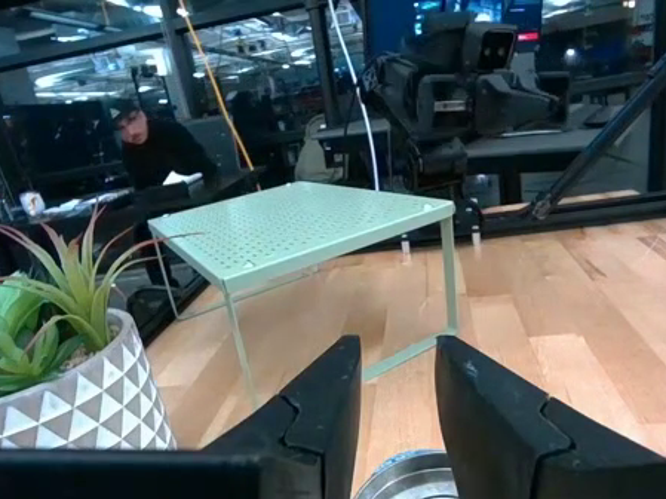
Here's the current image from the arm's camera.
Is it a move to the right to line the TCP up with the perforated slab located at [279, 229]? (Y/N) Answer: N
Camera distance of the perforated slab located at [279, 229] in mm? Answer: I'd estimate 450 millimeters.
